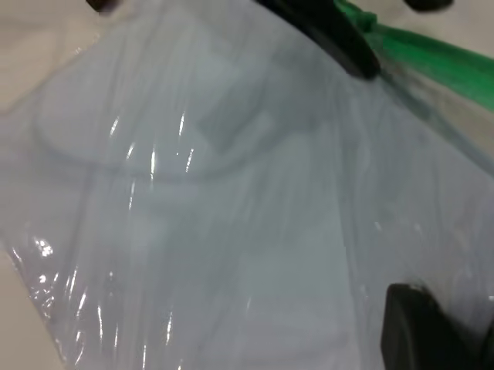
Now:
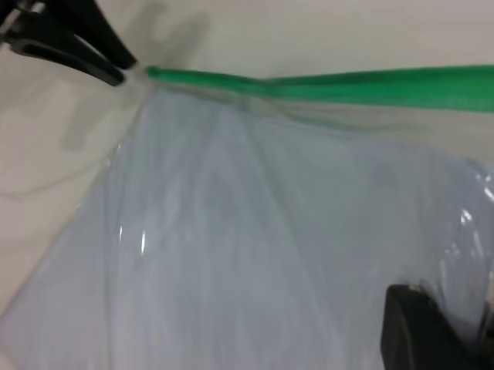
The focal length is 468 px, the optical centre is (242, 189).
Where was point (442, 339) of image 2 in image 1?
on the gripper
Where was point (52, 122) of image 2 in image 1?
out of view
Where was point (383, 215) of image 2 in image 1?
out of view
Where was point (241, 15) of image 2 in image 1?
out of view
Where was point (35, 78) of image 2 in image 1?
out of view
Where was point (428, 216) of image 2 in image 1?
out of view
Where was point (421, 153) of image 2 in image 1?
out of view
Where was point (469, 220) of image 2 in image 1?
out of view
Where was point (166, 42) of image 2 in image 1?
out of view
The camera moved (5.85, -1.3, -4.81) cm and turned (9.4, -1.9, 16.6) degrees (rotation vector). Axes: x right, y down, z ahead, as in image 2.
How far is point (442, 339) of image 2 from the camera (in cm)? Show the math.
Same point in image 1: it moves with the camera, so can't triangulate
Estimated depth ≈ 9.7 cm
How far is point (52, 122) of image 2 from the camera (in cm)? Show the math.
Same point in image 1: out of view, so can't triangulate
Estimated depth ≈ 39.9 cm
